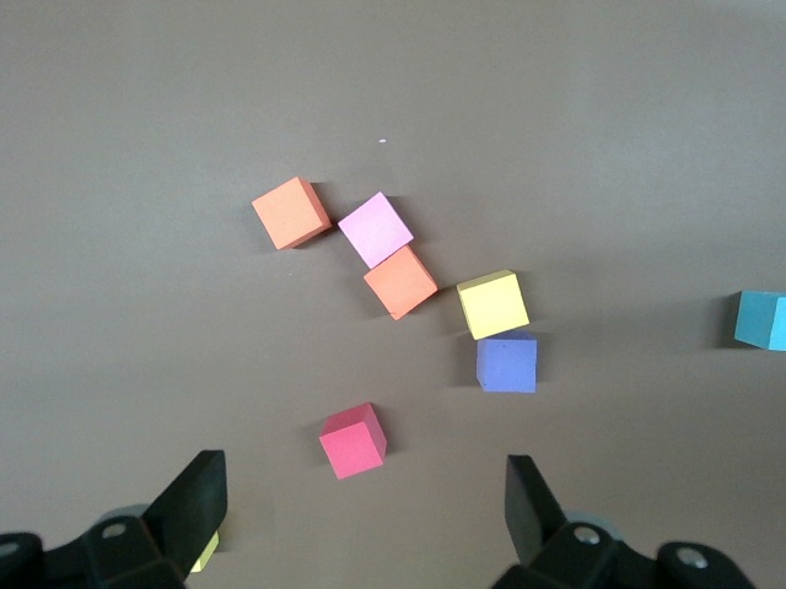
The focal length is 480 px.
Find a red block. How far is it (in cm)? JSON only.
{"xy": [353, 441], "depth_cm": 56.6}
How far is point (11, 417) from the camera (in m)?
0.638
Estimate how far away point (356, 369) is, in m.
0.613
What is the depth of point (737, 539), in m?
0.625
